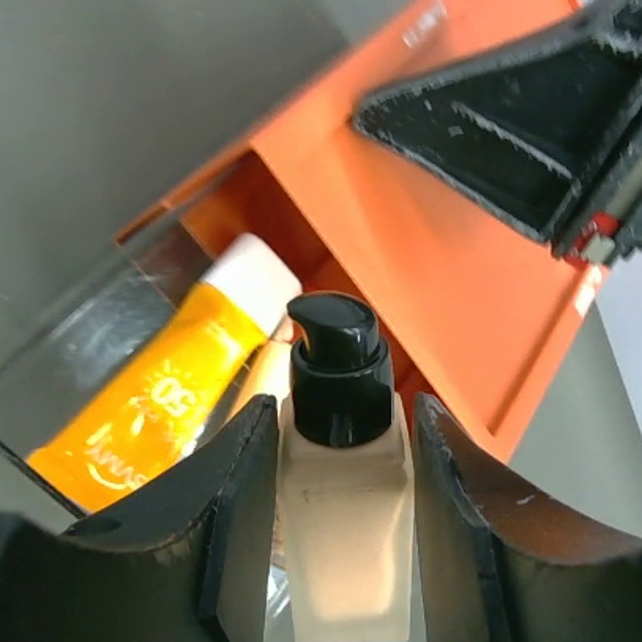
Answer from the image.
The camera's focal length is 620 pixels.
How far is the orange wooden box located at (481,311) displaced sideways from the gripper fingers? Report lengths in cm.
5.8 to the right
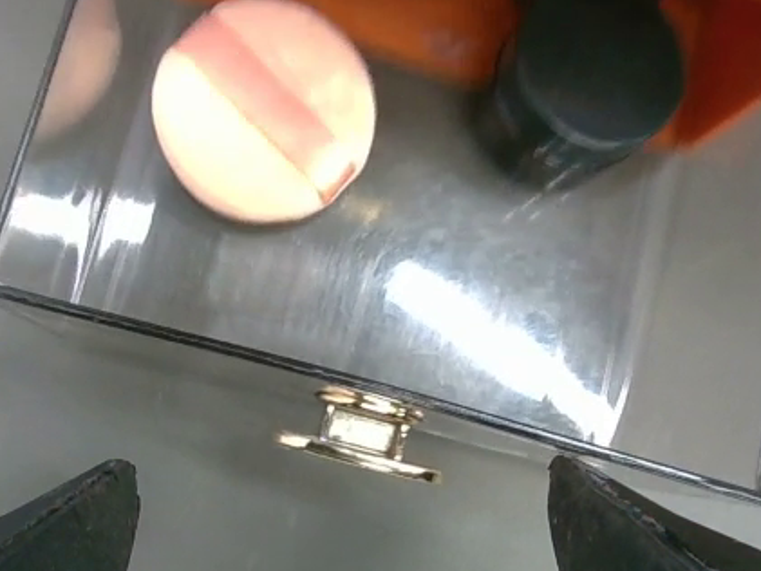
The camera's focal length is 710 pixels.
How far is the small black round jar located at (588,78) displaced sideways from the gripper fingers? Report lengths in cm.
6.2 to the right
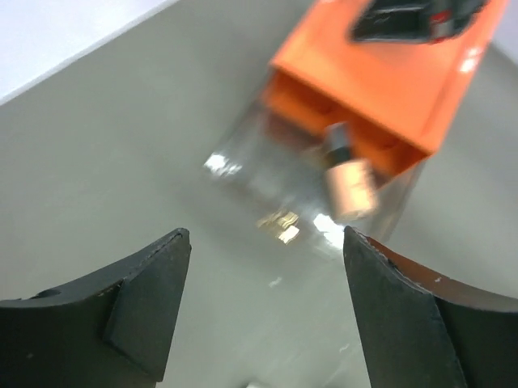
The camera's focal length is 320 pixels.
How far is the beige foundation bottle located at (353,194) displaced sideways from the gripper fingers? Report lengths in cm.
8.2 to the right
